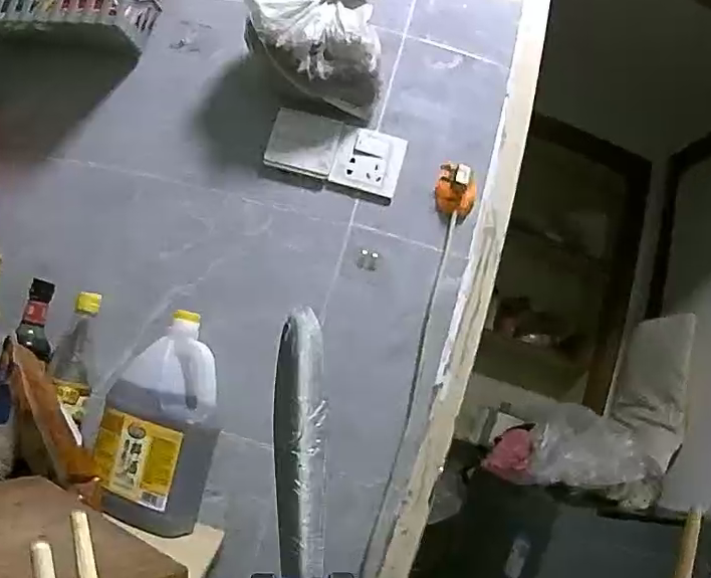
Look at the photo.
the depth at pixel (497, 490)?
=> Roughly 1396 millimetres.
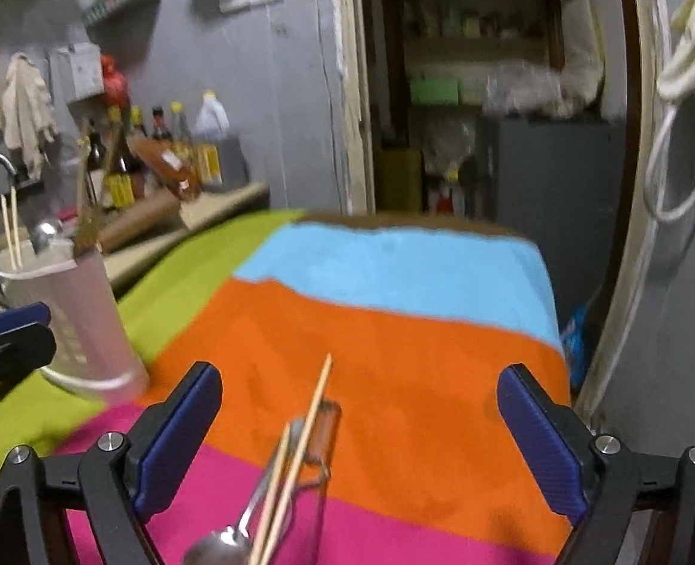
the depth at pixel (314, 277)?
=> Roughly 407 millimetres.
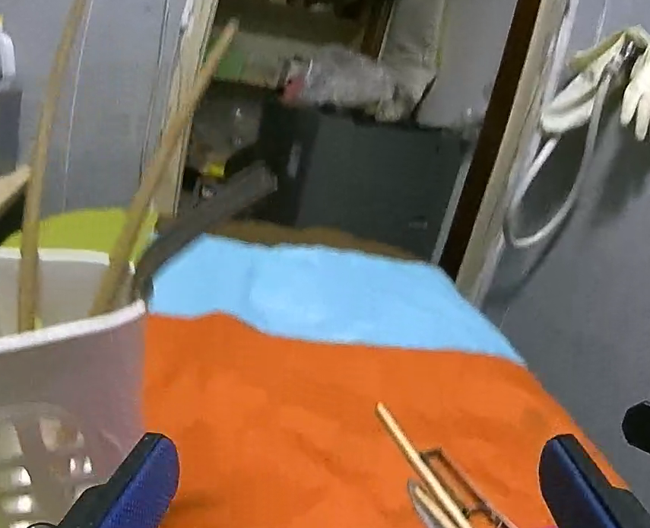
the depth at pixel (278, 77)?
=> Roughly 1918 millimetres.
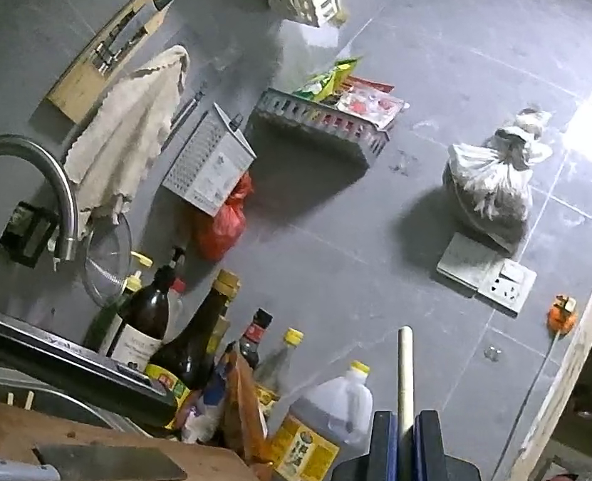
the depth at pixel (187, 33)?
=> Roughly 630 millimetres.
